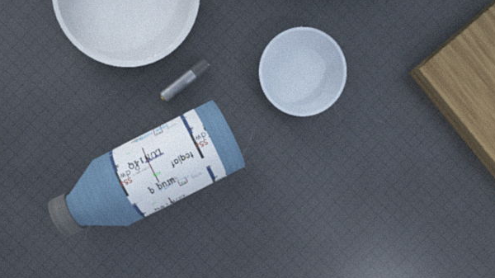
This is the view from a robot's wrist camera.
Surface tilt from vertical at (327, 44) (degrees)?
~27°
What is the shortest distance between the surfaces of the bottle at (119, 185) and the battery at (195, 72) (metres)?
~0.02 metres
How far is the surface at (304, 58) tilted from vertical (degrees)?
~90°
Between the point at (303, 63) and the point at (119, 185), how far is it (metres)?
~0.18 metres
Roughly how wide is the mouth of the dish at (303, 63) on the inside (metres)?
~0.06 metres
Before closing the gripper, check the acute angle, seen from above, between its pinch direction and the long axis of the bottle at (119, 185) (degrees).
~27°
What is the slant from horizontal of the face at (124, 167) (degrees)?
~23°
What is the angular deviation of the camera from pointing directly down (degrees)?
~8°
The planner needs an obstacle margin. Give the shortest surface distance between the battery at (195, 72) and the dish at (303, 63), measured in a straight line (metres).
~0.04 metres
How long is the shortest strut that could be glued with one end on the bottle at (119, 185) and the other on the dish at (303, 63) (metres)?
~0.04 metres
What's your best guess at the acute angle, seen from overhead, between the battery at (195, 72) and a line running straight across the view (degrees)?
~39°
